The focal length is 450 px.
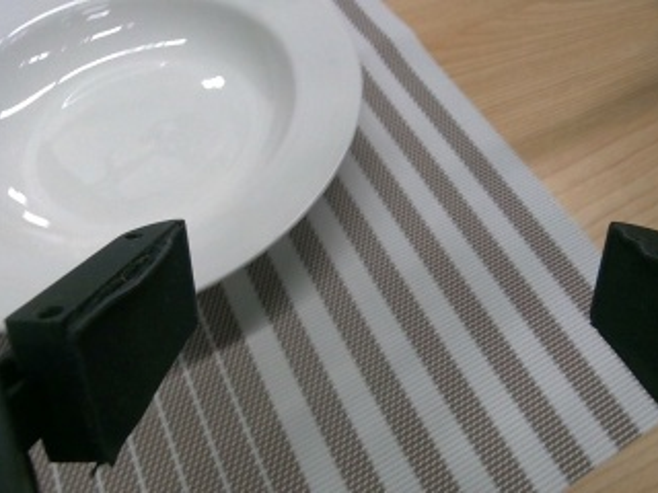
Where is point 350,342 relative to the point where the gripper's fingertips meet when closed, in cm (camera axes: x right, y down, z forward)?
(-1.1, 3.1, 6.4)

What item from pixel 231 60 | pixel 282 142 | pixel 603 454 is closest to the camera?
pixel 603 454

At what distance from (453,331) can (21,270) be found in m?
0.161

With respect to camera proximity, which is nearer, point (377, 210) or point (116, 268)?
point (116, 268)

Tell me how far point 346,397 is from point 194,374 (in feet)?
0.192

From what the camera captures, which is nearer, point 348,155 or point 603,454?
point 603,454

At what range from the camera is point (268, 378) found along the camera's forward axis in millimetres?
171

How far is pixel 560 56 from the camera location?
0.240 metres

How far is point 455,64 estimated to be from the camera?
242 millimetres

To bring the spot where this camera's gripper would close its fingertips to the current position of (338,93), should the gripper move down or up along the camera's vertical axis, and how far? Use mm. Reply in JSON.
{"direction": "up", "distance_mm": 72}

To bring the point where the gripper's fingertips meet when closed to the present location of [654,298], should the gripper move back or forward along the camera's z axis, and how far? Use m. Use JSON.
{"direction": "back", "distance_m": 0.038}

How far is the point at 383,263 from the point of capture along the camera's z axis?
18.9 centimetres

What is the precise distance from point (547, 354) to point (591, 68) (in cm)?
16.8

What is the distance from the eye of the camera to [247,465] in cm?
15.8

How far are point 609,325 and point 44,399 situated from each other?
0.320 ft

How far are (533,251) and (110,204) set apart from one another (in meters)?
0.188

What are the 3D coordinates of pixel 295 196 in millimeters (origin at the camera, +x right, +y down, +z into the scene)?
(-12, -19, 167)

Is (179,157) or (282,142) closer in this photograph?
(282,142)

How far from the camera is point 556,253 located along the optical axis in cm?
18.6

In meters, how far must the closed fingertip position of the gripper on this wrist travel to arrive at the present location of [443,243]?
0.087

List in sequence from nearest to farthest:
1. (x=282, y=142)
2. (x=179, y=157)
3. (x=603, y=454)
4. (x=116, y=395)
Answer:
(x=116, y=395) → (x=603, y=454) → (x=282, y=142) → (x=179, y=157)

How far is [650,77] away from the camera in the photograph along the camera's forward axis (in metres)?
0.230

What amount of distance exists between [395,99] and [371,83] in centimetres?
1.7

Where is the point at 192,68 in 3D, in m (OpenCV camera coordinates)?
(-0.071, -0.094, 0.240)

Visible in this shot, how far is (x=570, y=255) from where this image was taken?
0.185 metres

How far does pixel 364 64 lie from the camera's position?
245 millimetres

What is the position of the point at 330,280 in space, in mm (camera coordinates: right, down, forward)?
(1, 14, 187)
